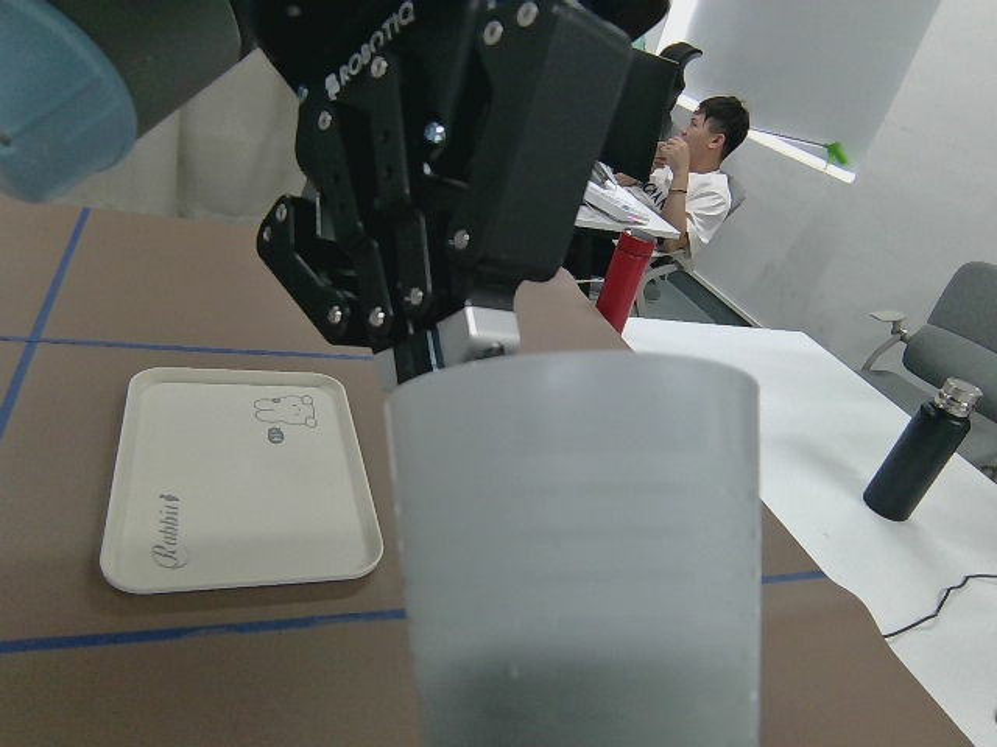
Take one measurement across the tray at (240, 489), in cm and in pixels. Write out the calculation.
Physical size ≈ 22.3 cm
Edges: (113, 483), (362, 466)
Size in pixels = √((362 - 113)² + (483 - 466)²) = 250 px
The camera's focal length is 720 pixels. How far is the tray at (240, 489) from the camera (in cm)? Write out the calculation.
Distance from the camera = focal length · physical size / size in pixels = 720 · 22.3 / 250 = 64.2 cm
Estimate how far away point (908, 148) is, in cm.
274.6
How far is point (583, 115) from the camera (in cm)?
16.6
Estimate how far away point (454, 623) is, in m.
0.13
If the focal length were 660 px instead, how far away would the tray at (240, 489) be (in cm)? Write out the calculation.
Distance from the camera = focal length · physical size / size in pixels = 660 · 22.3 / 250 = 58.9 cm
